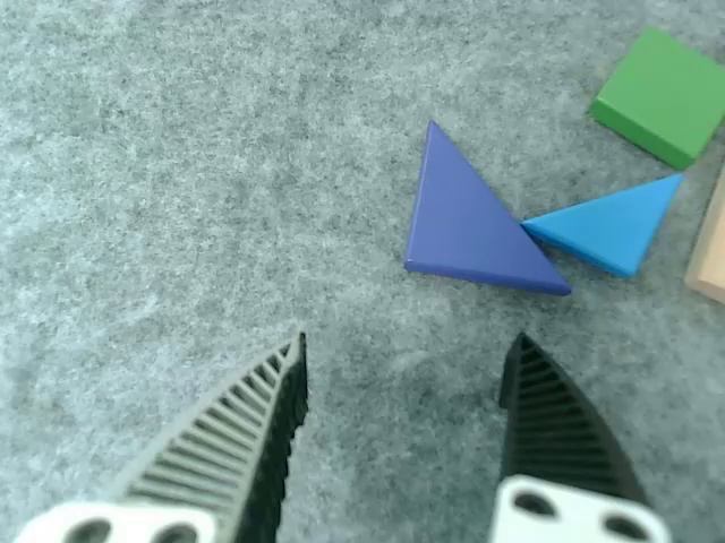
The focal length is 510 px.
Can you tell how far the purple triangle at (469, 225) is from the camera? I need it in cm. 15
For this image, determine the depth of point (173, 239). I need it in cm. 17
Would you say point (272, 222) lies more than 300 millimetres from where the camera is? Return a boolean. false
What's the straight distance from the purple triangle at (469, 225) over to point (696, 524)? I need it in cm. 11
